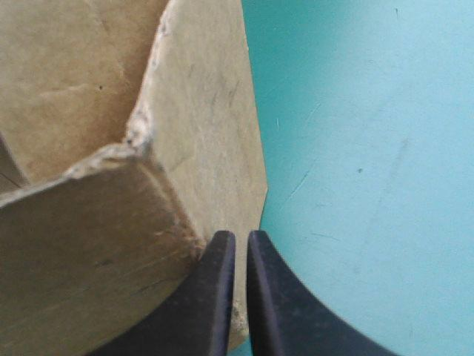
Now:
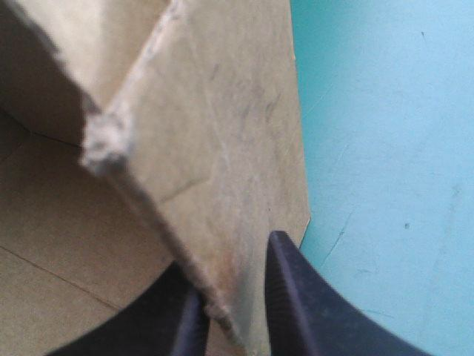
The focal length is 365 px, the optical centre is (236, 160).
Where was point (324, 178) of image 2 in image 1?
[296, 131]
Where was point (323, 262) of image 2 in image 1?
[288, 197]
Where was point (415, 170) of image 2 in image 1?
[374, 126]
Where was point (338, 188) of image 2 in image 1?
[307, 139]
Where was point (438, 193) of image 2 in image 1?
[389, 145]
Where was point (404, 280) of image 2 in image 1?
[352, 212]
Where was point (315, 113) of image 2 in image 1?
[294, 76]
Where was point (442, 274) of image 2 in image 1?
[384, 208]
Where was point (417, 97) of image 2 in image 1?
[384, 65]
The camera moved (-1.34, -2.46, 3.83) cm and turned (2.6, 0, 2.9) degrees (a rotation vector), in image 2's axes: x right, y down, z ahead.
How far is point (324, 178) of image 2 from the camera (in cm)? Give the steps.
In image 1: (296, 131)
Lens distortion: small
With the camera's turn undone = (296, 131) rotated by (-2.6, 0, -2.9) degrees = (295, 145)
Parallax in y = 145 - 178 = -33 px
Pixels from centre = 145 - 160 = -15 px
Depth = (focal length * move down - pixels from centre * move ahead) / parallax = (365 * (-2.46) - (-15) * 3.83) / (-33) = (-897.9 - (-57.45)) / (-33) = -840.45 / (-33) = 25.5 cm
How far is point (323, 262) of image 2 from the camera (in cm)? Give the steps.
In image 1: (288, 197)
Lens distortion: small
With the camera's turn undone = (288, 197) rotated by (-2.6, 0, -2.9) degrees = (291, 211)
Parallax in y = 211 - 262 = -51 px
Pixels from centre = 211 - 160 = 51 px
Depth = (focal length * move down - pixels from centre * move ahead) / parallax = (365 * (-2.46) - 51 * 3.83) / (-51) = (-897.9 - 195.33) / (-51) = -1093.23 / (-51) = 21.4 cm
